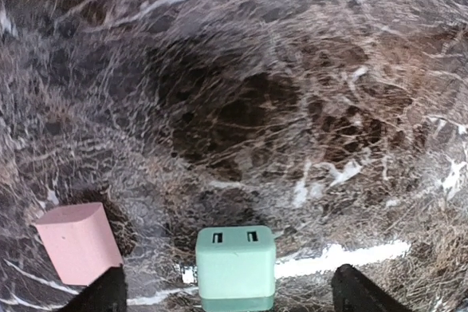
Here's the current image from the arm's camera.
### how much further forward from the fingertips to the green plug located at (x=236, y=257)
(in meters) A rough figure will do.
Roughly 0.03 meters.

